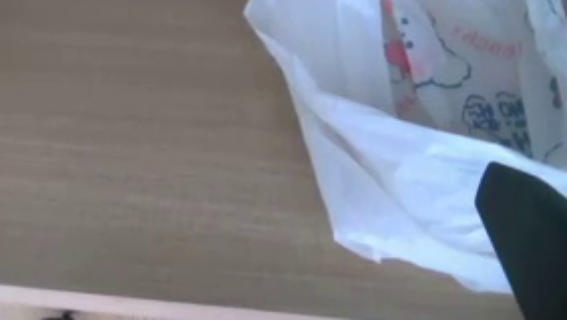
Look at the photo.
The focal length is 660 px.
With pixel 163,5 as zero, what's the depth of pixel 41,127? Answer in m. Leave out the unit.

-0.111

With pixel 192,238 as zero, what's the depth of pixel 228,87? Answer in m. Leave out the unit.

0.098

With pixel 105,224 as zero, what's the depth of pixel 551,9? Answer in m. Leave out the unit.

0.101

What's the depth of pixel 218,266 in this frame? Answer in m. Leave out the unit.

0.464

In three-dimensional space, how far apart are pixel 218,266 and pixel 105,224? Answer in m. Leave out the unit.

0.087

